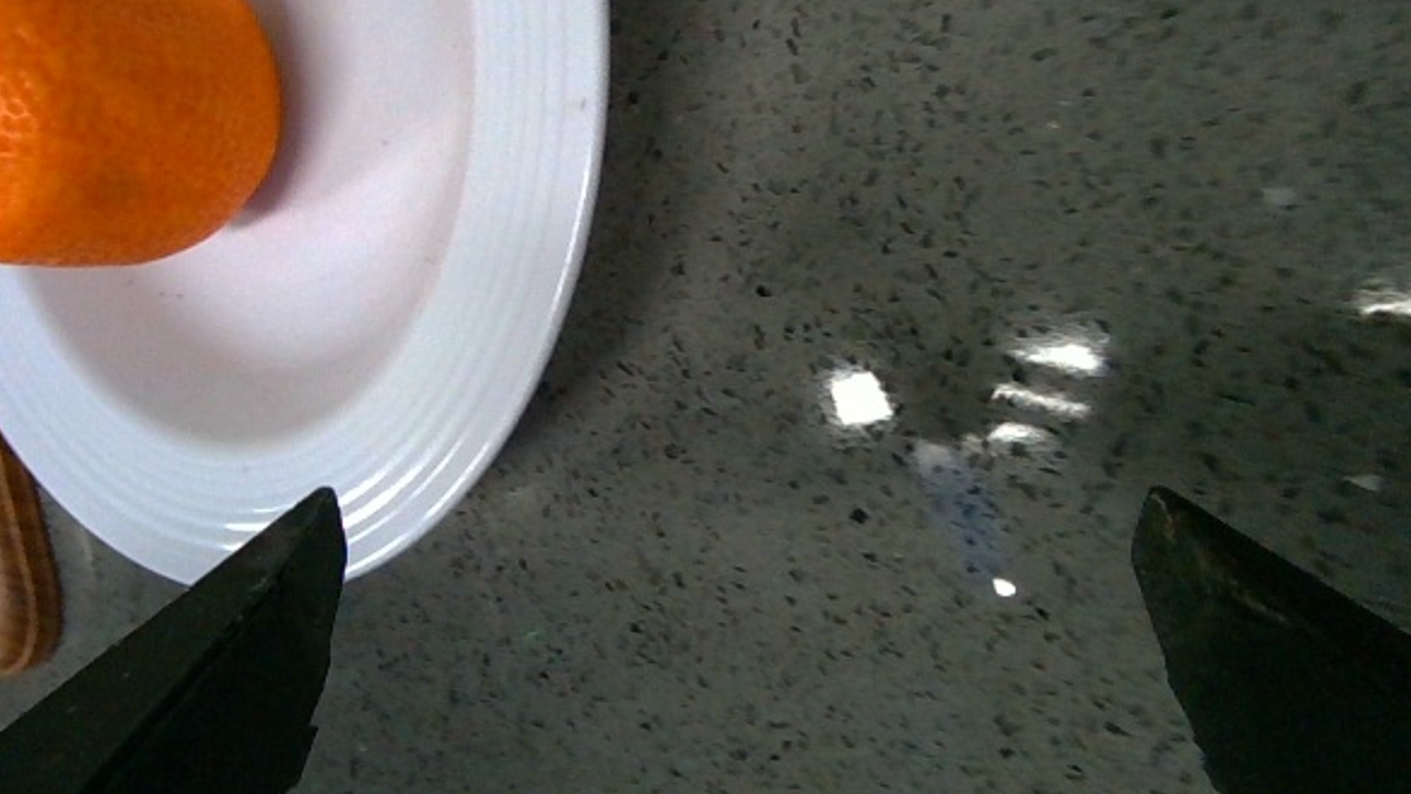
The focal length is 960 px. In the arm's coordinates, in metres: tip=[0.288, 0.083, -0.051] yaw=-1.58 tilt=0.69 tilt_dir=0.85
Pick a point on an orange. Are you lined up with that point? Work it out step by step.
Orange: at (73, 107)
Where the gripper would land, going straight down: (902, 407)
Offset right in the image ≈ -0.128 m
Offset up in the image ≈ 0.047 m
Image right, in the arm's axes = (cos(yaw), sin(yaw)) = (cos(-1.58), sin(-1.58)) = (-0.009, -1.000)
Image up, in the arm's axes = (-sin(yaw), cos(yaw)) = (1.000, -0.009)
Move = offset right × image right + offset up × image up = -0.128 × (-0.009, -1.000) + 0.047 × (1.000, -0.009) = (0.048, 0.128) m
Goal = tip + move = (0.288, 0.083) + (0.048, 0.128) = (0.336, 0.211) m
Distance to move = √(0.048² + 0.128²) = 0.137 m
Lined up (within 0.02 m)? 0.137 ≥ 0.02, so no
